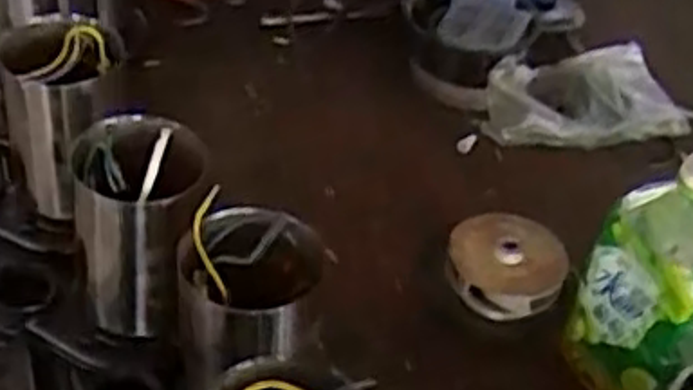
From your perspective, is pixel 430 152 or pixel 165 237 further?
pixel 430 152

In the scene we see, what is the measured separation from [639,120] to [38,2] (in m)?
0.577

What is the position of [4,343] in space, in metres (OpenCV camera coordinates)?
(-0.255, 0.111, 0.795)

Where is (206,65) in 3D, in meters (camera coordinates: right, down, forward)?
(-0.145, -0.133, 1.129)

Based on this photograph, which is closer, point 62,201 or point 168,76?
point 62,201

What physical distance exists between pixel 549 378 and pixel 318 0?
545mm

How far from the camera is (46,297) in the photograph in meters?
0.805

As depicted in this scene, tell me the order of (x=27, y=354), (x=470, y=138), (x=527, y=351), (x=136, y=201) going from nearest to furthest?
(x=136, y=201)
(x=27, y=354)
(x=527, y=351)
(x=470, y=138)

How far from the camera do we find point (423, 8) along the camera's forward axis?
1.126 metres

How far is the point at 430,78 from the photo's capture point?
3.542ft

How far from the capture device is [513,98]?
3.456 ft

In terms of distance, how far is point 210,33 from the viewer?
45.38 inches

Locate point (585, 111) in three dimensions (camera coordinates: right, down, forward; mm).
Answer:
(235, -82, 1072)

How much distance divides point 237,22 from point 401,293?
1.295ft

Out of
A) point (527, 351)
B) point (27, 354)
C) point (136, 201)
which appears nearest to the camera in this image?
point (136, 201)

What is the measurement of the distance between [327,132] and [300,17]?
161 mm

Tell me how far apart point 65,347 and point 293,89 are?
0.447m

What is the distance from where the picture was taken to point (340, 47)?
1149 millimetres

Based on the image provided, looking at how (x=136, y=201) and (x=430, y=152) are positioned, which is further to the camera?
(x=430, y=152)

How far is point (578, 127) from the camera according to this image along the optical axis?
1039 mm

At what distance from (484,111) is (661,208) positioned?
0.341 meters

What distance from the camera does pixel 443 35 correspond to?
3.618ft

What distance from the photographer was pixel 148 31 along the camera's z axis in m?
1.078
